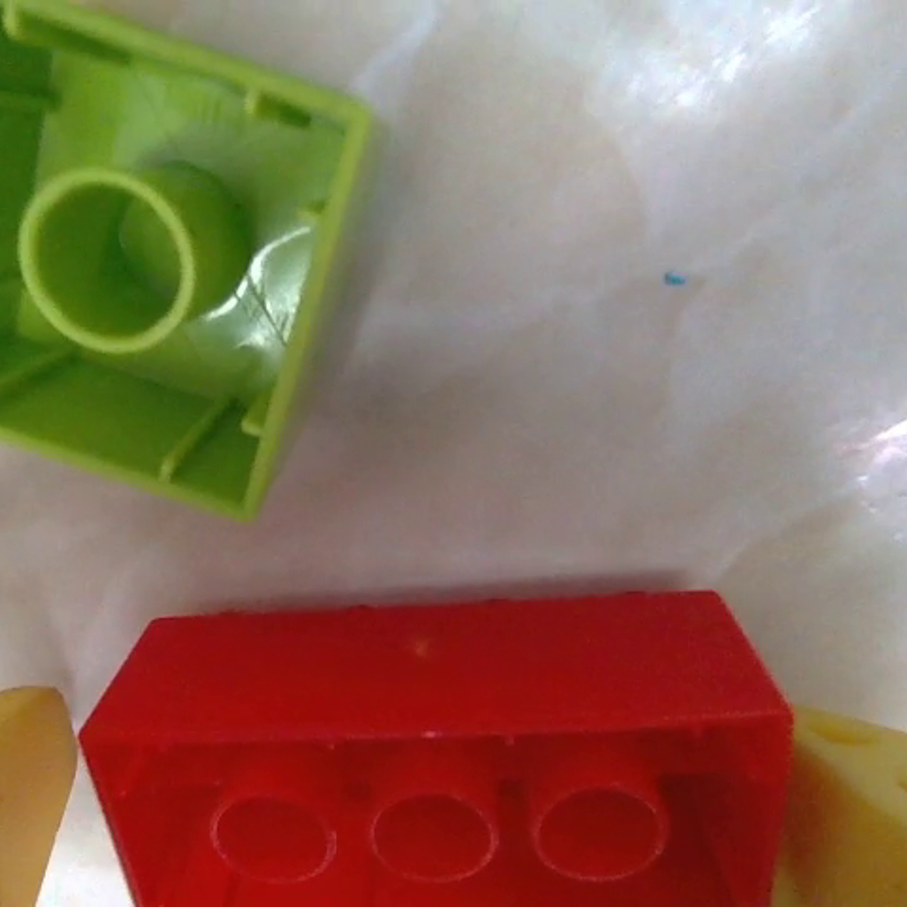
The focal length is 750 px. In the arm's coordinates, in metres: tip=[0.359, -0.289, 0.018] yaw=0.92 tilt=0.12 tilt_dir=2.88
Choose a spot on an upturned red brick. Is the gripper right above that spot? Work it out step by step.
Upturned red brick: at (439, 737)
Going straight down, the gripper lands at: (394, 731)
Gap right in the image ≈ 0.005 m
Gap up in the image ≈ 0.019 m
Image right, in the arm's axes = (cos(yaw), sin(yaw)) = (cos(0.92), sin(0.92)) = (0.606, 0.796)
Image up, in the arm's axes = (-sin(yaw), cos(yaw)) = (-0.796, 0.606)
Move = gap right × image right + gap up × image up = 0.005 × (0.606, 0.796) + 0.019 × (-0.796, 0.606) = (-0.012, 0.015) m
Goal = tip + move = (0.359, -0.289) + (-0.012, 0.015) = (0.347, -0.274) m
Length of the move = √((-0.012)² + 0.015²) = 0.019 m
Lined up (within 0.02 m)? 0.019 < 0.02, so yes
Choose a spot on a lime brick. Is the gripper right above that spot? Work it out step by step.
Lime brick: at (118, 246)
Going straight down, the gripper lands at: (394, 731)
Gap right in the image ≈ -0.024 m
Gap up in the image ≈ 0.060 m
Image right, in the arm's axes = (cos(yaw), sin(yaw)) = (cos(0.92), sin(0.92)) = (0.606, 0.796)
Image up, in the arm's axes = (-sin(yaw), cos(yaw)) = (-0.796, 0.606)
Move = gap right × image right + gap up × image up = -0.024 × (0.606, 0.796) + 0.060 × (-0.796, 0.606) = (-0.062, 0.017) m
Goal = tip + move = (0.359, -0.289) + (-0.062, 0.017) = (0.297, -0.272) m
Length of the move = √((-0.062)² + 0.017²) = 0.064 m
Lined up (within 0.02 m)? 0.064 ≥ 0.02, so no
